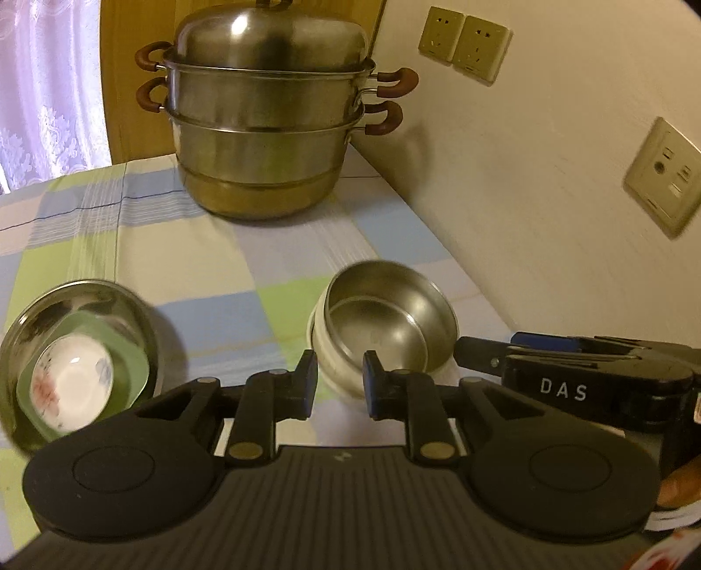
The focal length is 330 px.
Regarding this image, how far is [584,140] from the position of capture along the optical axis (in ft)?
0.86

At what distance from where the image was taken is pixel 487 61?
33.7 cm

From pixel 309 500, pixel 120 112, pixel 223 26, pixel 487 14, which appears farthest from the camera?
pixel 120 112

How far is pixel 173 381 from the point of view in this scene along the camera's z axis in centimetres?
27.4

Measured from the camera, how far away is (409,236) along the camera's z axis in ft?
1.62

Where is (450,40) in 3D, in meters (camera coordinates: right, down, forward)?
(0.163, -0.353, 0.377)

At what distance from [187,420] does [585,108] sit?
1.364 ft

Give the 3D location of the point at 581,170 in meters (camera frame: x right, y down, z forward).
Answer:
(0.266, -0.118, 0.277)

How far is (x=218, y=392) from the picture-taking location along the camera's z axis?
8.9cm

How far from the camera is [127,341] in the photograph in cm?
27.4

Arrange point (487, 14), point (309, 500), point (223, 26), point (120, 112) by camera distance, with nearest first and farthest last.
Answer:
point (309, 500) < point (223, 26) < point (487, 14) < point (120, 112)

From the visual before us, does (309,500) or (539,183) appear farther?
(539,183)

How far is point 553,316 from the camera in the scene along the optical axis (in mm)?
347

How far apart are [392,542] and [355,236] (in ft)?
1.45

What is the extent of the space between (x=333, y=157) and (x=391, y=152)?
8.17 inches

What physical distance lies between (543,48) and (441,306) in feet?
1.11

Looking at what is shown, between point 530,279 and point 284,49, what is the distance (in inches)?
15.76

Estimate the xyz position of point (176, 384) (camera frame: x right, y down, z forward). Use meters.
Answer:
(-0.158, 0.103, 0.273)

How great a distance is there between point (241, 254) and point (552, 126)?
0.42m

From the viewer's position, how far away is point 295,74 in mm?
294

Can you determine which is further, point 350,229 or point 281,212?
point 350,229

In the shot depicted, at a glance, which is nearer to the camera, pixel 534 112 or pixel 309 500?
pixel 309 500

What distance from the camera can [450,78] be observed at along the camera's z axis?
41.1 cm
